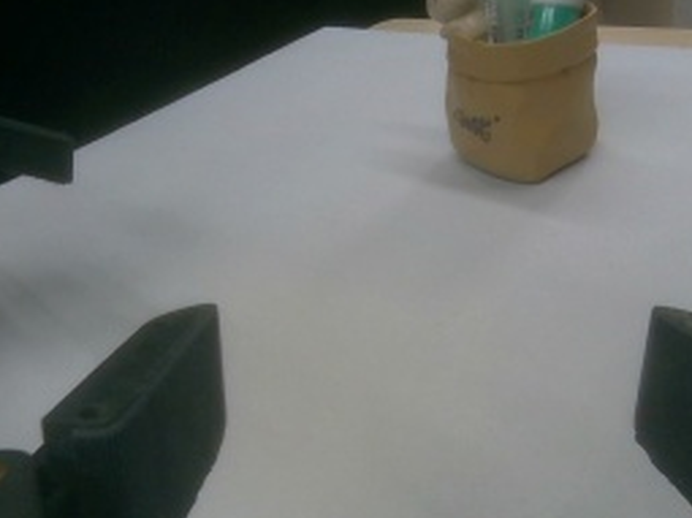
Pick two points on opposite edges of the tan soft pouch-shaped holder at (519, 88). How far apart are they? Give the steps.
True size ≈ 7.6 cm
Edge pixels: (446, 92), (592, 92)
Apparent size = 592 - 446 = 146 px
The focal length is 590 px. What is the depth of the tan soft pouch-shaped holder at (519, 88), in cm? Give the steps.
Distance from the camera = focal length · true size / apparent size = 590 · 7.6 / 146 = 30.7 cm
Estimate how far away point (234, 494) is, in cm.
20.8
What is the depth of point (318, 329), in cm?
26.7
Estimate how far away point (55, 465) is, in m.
0.064
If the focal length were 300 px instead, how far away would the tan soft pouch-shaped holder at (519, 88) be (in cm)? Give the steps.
Distance from the camera = focal length · true size / apparent size = 300 · 7.6 / 146 = 15.6 cm
